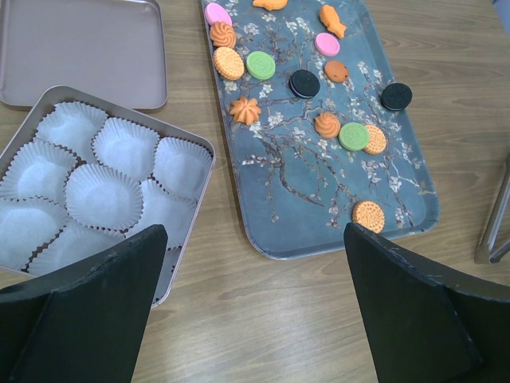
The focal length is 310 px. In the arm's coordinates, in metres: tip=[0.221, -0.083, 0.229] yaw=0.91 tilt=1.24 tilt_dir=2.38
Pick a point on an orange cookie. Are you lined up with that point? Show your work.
Orange cookie: pixel (367, 213)
Going straight down, the gripper lands at: (200, 273)
Error right in the image ≈ 0.222 m
Error up in the image ≈ 0.083 m
Image right, in the arm's axes = (cos(yaw), sin(yaw)) = (cos(0.91), sin(0.91)) = (0.614, 0.790)
Image up, in the arm's axes = (-sin(yaw), cos(yaw)) = (-0.790, 0.614)
Move = error right × image right + error up × image up = 0.222 × (0.614, 0.790) + 0.083 × (-0.790, 0.614) = (0.071, 0.226) m
Goal = tip + move = (0.221, -0.083) + (0.071, 0.226) = (0.292, 0.143) m
Length of the move = √(0.071² + 0.226²) = 0.237 m
Lined up (within 0.02 m)? 0.237 ≥ 0.02, so no
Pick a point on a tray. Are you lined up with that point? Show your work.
Tray: pixel (300, 183)
Going straight down, the gripper lands at: (200, 273)
Error right in the image ≈ 0.126 m
Error up in the image ≈ 0.120 m
Image right, in the arm's axes = (cos(yaw), sin(yaw)) = (cos(0.91), sin(0.91)) = (0.614, 0.790)
Image up, in the arm's axes = (-sin(yaw), cos(yaw)) = (-0.790, 0.614)
Move = error right × image right + error up × image up = 0.126 × (0.614, 0.790) + 0.120 × (-0.790, 0.614) = (-0.017, 0.173) m
Goal = tip + move = (0.221, -0.083) + (-0.017, 0.173) = (0.204, 0.090) m
Length of the move = √((-0.017)² + 0.173²) = 0.174 m
Lined up (within 0.02 m)? 0.174 ≥ 0.02, so no
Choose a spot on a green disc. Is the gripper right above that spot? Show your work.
Green disc: pixel (260, 65)
Going straight down, the gripper lands at: (200, 273)
Error right in the image ≈ 0.069 m
Error up in the image ≈ 0.291 m
Image right, in the arm's axes = (cos(yaw), sin(yaw)) = (cos(0.91), sin(0.91)) = (0.614, 0.790)
Image up, in the arm's axes = (-sin(yaw), cos(yaw)) = (-0.790, 0.614)
Move = error right × image right + error up × image up = 0.069 × (0.614, 0.790) + 0.291 × (-0.790, 0.614) = (-0.188, 0.233) m
Goal = tip + move = (0.221, -0.083) + (-0.188, 0.233) = (0.033, 0.150) m
Length of the move = √((-0.188)² + 0.233²) = 0.299 m
Lined up (within 0.02 m)? 0.299 ≥ 0.02, so no
